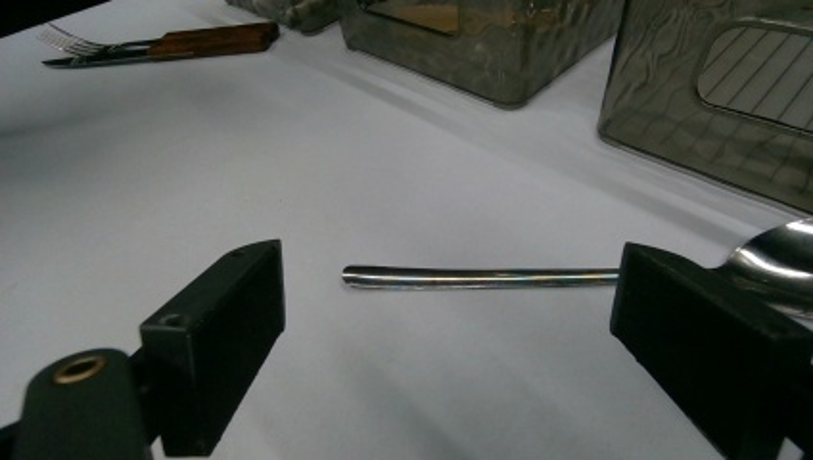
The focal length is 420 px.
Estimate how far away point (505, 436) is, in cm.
11.8
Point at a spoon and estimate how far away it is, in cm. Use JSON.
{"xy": [769, 265], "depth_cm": 13.3}
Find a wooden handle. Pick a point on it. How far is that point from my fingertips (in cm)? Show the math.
Where the fingertips would meet: at (439, 254), depth ~ 11.2 cm
Wooden handle: at (238, 39), depth ~ 31.2 cm
Ahead = object depth - fingertip depth = 31.2 - 11.2 = 20.0 cm
Right of the fingertips ~ -13.5 cm
Down from the fingertips ~ -15.0 cm
Total distance = sqrt(ahead**2 + right**2 + down**2) = sqrt(20.0**2 + (-13.5)**2 + (-15.0)**2) = 28.4 cm
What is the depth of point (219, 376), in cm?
6.8
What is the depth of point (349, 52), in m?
0.291
